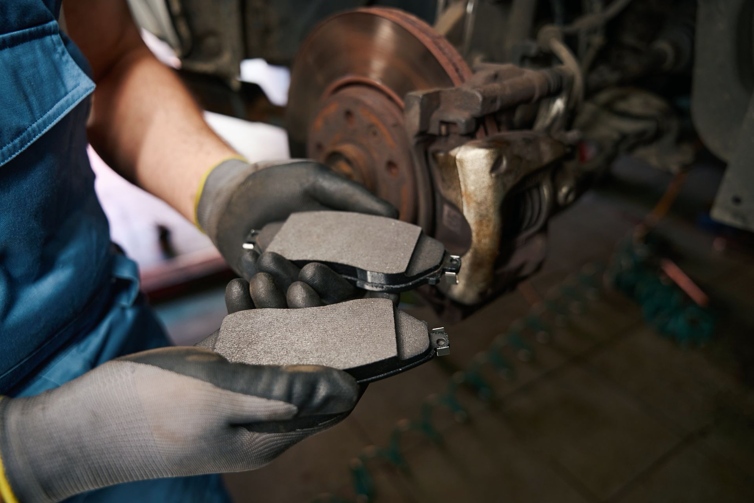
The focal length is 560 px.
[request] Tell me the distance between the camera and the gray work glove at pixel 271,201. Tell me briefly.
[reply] Roughly 52.0 cm.
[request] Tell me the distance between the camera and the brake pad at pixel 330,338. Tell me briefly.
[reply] Roughly 38.2 cm.
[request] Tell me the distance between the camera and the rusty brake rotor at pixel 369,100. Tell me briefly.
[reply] Roughly 56.0 cm.
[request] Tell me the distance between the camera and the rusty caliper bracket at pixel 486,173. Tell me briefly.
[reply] Roughly 47.1 cm.
